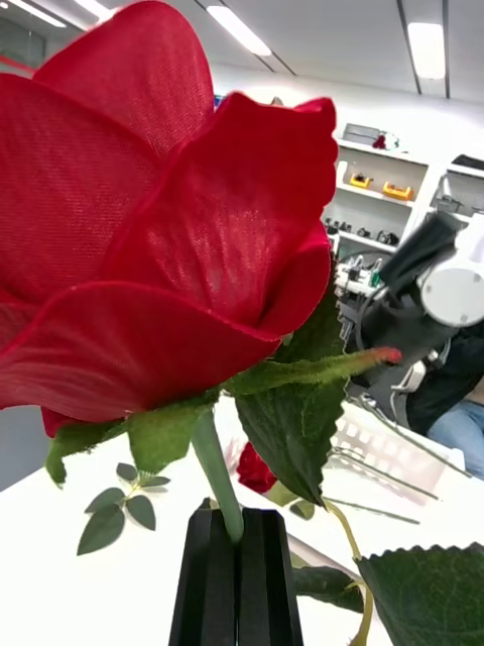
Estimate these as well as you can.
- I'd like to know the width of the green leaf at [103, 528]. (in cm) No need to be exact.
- The green leaf at [103, 528] has a width of 6 centimeters.
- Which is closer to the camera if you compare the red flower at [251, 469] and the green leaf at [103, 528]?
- When the red flower at [251, 469] and the green leaf at [103, 528] are compared by distance to the camera, the closer is the green leaf.
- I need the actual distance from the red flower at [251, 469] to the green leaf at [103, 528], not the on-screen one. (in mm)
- The vector from the red flower at [251, 469] to the green leaf at [103, 528] has a length of 226 millimeters.
